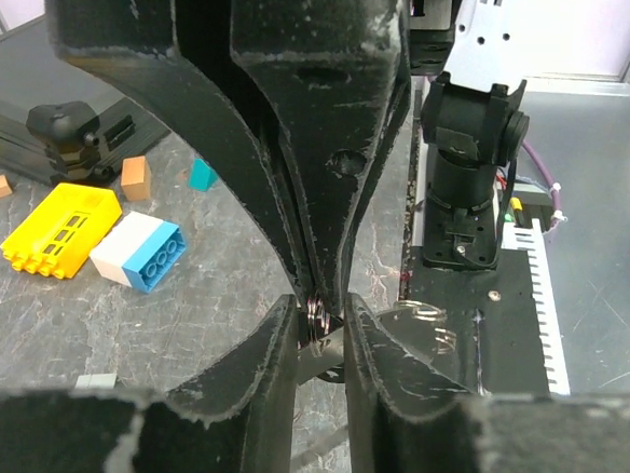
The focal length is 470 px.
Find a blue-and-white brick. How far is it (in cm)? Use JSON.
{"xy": [141, 247], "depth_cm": 43.2}
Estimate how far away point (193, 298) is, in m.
0.429
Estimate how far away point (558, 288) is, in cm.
42.0
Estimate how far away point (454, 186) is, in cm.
45.7
